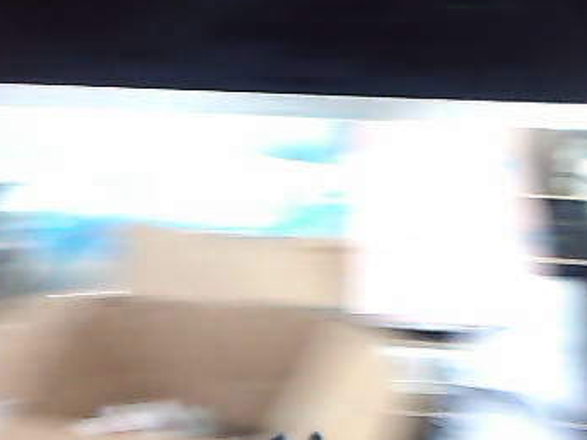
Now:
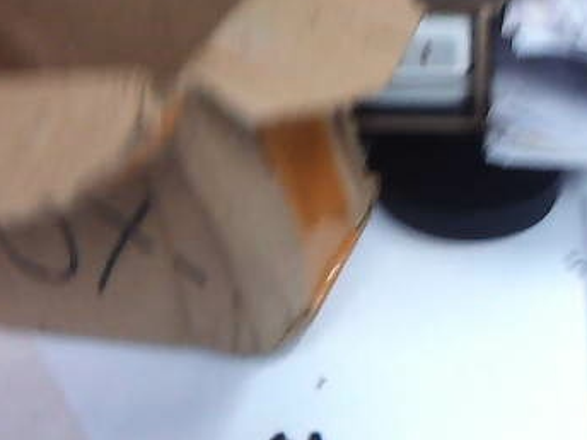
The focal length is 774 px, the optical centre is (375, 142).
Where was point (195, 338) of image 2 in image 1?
out of view
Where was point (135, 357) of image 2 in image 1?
out of view
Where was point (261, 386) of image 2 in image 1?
out of view
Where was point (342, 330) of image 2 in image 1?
out of view
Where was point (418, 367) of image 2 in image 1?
out of view
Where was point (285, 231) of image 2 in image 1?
out of view
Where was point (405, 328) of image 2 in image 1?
out of view
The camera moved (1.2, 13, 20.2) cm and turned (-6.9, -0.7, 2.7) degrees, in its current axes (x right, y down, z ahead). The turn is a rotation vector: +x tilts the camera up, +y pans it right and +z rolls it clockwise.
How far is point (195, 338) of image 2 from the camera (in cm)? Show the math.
Match in image 1: out of view, so can't triangulate
Depth by eye ≈ 31.8 cm
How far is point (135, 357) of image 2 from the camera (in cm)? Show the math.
Match in image 1: out of view, so can't triangulate
Depth by eye ≈ 32.5 cm
